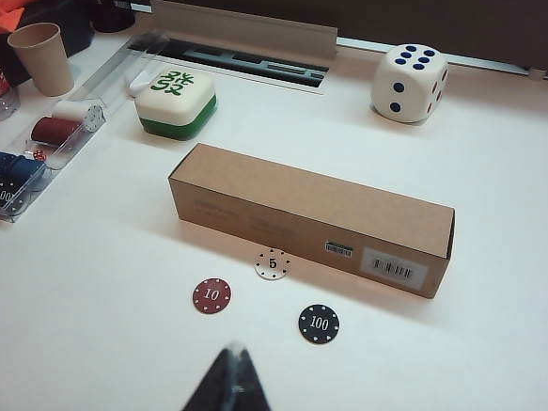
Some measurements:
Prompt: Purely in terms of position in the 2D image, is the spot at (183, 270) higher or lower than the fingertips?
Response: The spot at (183, 270) is higher in the 2D image.

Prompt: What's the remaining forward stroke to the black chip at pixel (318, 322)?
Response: 0.220 meters more.

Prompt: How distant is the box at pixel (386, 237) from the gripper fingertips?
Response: approx 0.322 meters

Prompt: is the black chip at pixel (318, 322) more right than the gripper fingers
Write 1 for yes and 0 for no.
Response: 1

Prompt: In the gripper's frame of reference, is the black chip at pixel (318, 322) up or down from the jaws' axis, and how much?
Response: Shift 0.246 meters down.

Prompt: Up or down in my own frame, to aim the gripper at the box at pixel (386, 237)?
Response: You'd move down.

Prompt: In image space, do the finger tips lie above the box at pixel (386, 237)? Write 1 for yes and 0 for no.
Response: 0.

